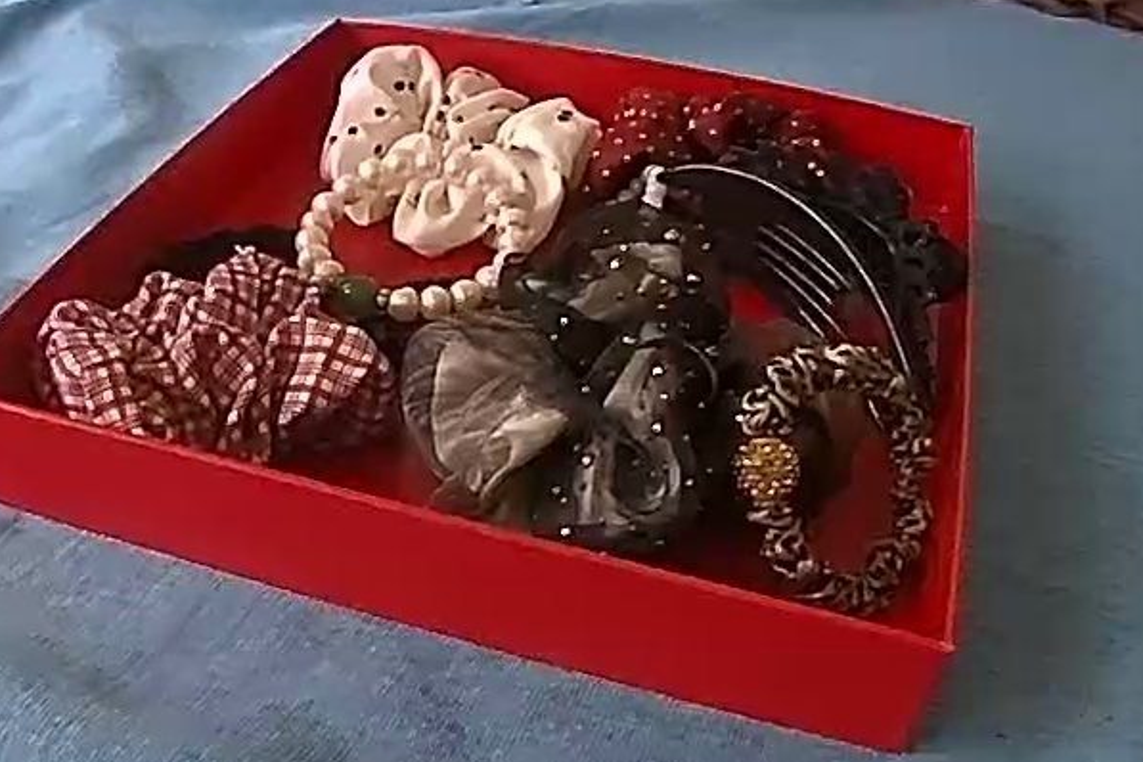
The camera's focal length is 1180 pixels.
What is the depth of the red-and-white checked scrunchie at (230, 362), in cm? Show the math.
Real span ≈ 7.4 cm
Opposite edges: (47, 398), (363, 331)
Span in pixels = √((363 - 47)² + (398 - 331)²) = 323 px
Depth = focal length × real span / span in pixels = 1180 × 7.4 / 323 = 27.0 cm
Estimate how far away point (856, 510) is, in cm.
27.7
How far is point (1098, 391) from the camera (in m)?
0.319
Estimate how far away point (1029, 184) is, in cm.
40.1
